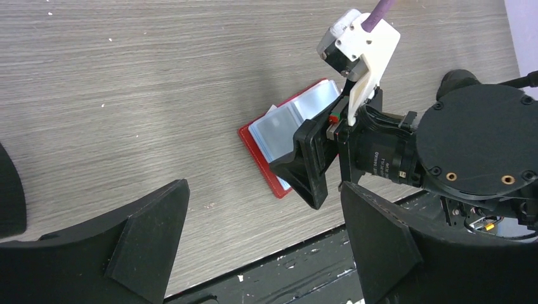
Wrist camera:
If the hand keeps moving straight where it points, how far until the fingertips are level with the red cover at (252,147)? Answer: 14.3 centimetres.
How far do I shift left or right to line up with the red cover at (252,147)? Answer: 1.6 centimetres to the left.
